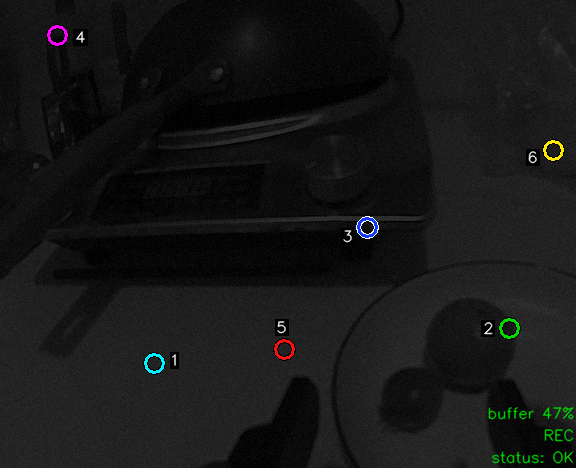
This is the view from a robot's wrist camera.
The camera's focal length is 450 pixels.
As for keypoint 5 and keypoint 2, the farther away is keypoint 5.
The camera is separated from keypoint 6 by 37.8 centimetres.
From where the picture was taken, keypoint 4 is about 59.3 centimetres away.
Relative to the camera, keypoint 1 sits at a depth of 25.9 centimetres.
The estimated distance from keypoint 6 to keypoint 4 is 71.3 centimetres.
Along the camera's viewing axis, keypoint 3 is 24.6 centimetres out.
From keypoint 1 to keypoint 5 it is 8.3 centimetres.
